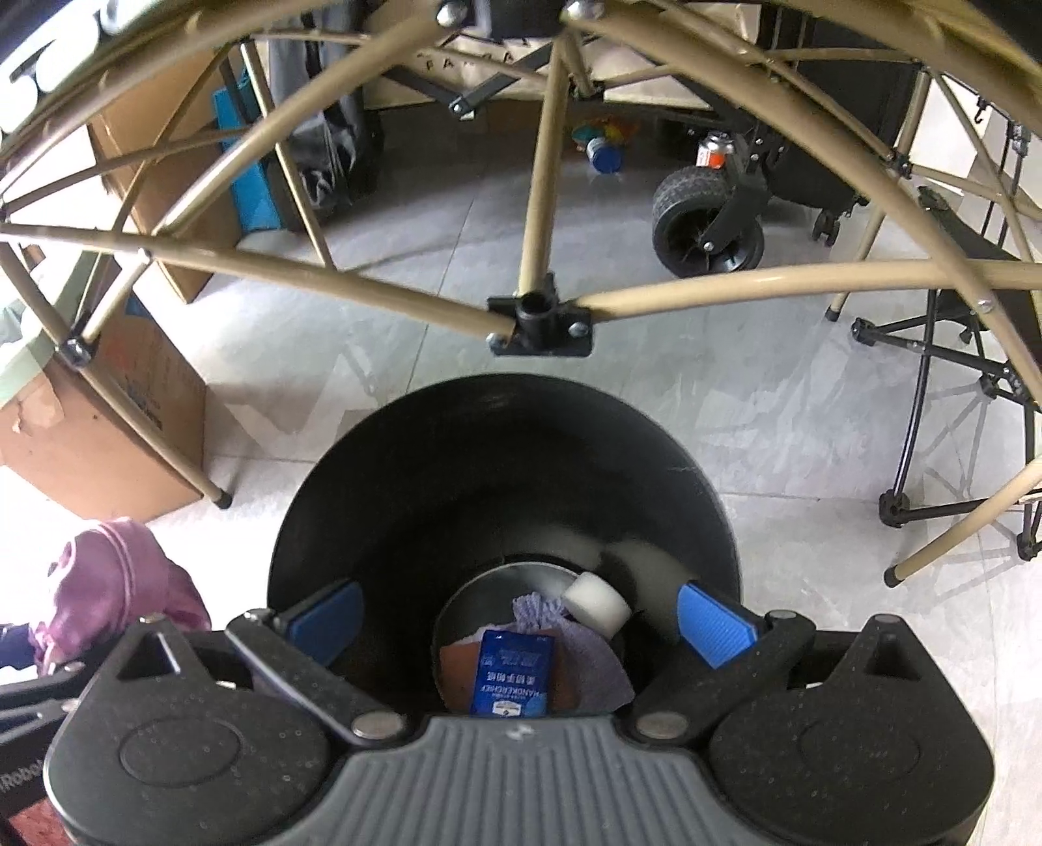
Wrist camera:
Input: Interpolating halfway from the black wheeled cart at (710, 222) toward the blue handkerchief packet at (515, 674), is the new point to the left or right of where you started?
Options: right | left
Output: left
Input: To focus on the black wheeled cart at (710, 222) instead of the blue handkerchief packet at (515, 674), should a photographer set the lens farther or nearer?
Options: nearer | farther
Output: farther
